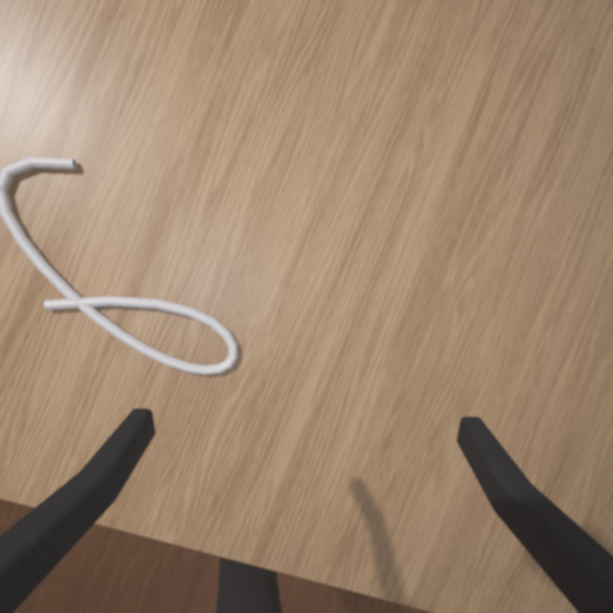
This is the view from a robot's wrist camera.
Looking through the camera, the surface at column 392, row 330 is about 0.283 m away.
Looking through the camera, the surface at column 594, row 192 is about 0.308 m away.
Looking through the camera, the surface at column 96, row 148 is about 0.240 m away.
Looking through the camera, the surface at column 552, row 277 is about 0.306 m away.
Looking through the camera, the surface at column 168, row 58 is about 0.244 m away.
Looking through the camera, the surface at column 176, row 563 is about 1.184 m away.
